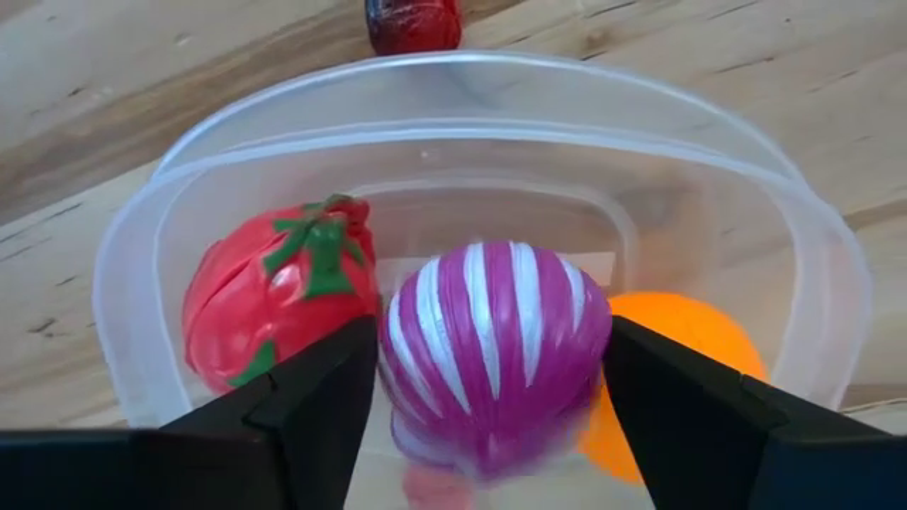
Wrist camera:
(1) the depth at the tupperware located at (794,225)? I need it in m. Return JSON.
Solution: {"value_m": 0.14}
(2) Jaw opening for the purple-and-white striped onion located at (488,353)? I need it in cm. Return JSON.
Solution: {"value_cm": 5}
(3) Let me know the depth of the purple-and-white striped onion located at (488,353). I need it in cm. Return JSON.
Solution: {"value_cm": 8}
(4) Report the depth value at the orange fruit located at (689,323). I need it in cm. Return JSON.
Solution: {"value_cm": 12}
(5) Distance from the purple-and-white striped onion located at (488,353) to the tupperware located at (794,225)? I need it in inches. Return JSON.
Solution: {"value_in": 5}
